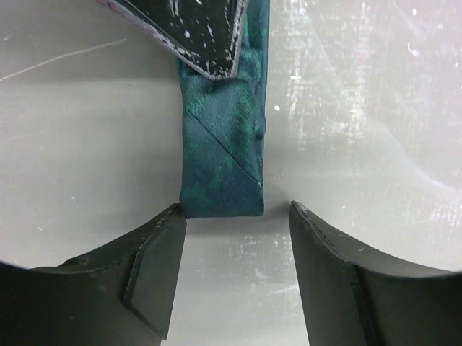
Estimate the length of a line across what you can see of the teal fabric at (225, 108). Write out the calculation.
True size ≈ 3.6 cm
Endpoints: (183, 107), (264, 110)
Size in pixels = √((264 - 183)² + (110 - 107)²) = 81 px
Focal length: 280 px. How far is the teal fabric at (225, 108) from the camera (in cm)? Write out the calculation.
Depth = focal length × true size / size in pixels = 280 × 3.6 / 81 = 12.4 cm
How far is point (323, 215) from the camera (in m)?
0.153
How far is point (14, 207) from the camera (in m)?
0.154
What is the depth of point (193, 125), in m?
0.119
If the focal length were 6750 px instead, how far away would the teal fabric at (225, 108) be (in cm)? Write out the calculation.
Depth = focal length × true size / size in pixels = 6750 × 3.6 / 81 = 300.0 cm
